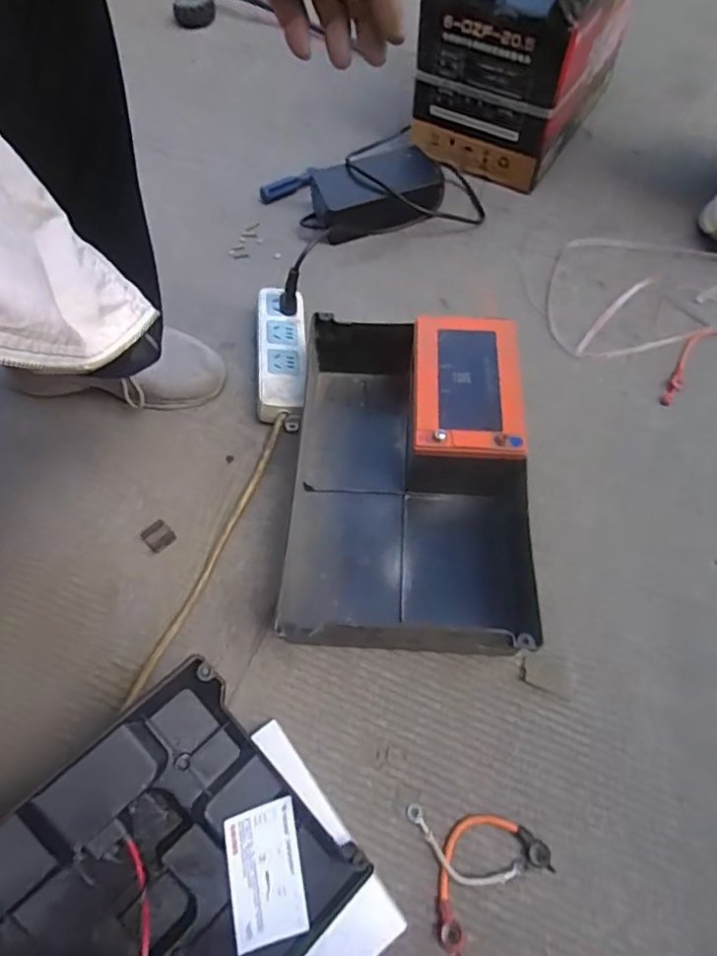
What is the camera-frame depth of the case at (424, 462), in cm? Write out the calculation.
Opposite edges: (418, 317), (415, 650)
Real size parallel to the image plane: about 31.7 cm
Apparent size = sqrt((418 - 415)^2 + (650 - 317)^2) = 333 px
Focal length: about 570 px
Distance = focal length * real size / apparent size = 570 * 31.7 / 333 = 54.3 cm
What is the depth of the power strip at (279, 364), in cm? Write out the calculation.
Opposite edges: (272, 288), (272, 424)
Real size parallel to the image plane: about 15.4 cm
Apparent size = 424 - 288 = 136 px
Distance = focal length * real size / apparent size = 570 * 15.4 / 136 = 64.5 cm
